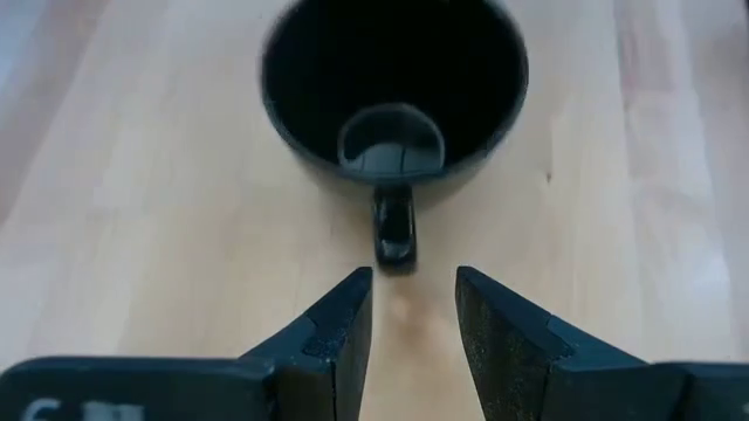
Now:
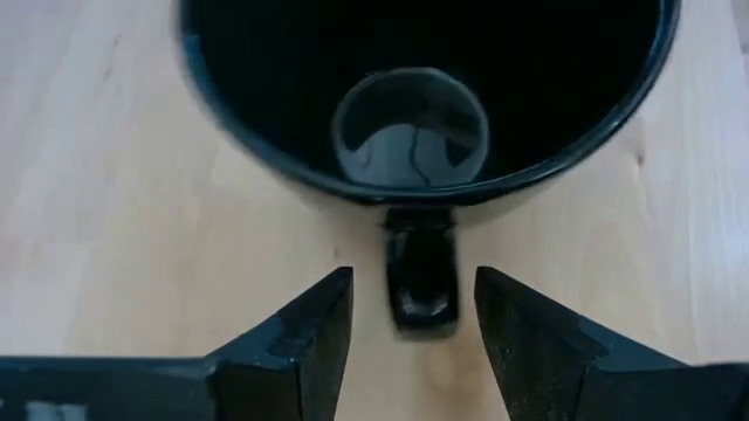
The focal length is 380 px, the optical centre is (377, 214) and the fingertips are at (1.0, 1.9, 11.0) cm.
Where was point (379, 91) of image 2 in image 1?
[369, 123]
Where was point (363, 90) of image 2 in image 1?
[358, 121]
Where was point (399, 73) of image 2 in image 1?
[384, 106]
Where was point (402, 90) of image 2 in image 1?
[386, 119]
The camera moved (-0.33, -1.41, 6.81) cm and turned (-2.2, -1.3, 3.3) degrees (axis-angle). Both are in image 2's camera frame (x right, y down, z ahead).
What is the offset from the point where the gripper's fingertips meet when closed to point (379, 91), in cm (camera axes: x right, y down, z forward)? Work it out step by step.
In image 1: (369, 123)
Lens distortion: small, but the parallax is too slight for a reliable depth
Depth by eye ≈ 16.7 cm
Right of the camera = (x - centre x) · depth / focal length = (379 - 377) · 16.7 / 380 = 0.1 cm
Down from the camera = (y - centre y) · depth / focal length = (91 - 214) · 16.7 / 380 = -5.4 cm
From the fingertips = (right, down, depth) - fingertips = (0.1, -5.4, 16.7) - (1.0, 1.9, 11.0) = (-0.9, -7.3, 5.7) cm
Between the fingers? no
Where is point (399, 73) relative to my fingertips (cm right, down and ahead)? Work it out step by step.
In image 1: (384, 106)
Lens distortion: small, but the parallax is too slight for a reliable depth
Depth by eye ≈ 16.6 cm
Right of the camera = (x - centre x) · depth / focal length = (399 - 377) · 16.6 / 380 = 1.0 cm
Down from the camera = (y - centre y) · depth / focal length = (73 - 214) · 16.6 / 380 = -6.2 cm
From the fingertips = (right, down, depth) - fingertips = (1.0, -6.2, 16.6) - (1.0, 1.9, 11.0) = (0.0, -8.1, 5.6) cm
Between the fingers? no
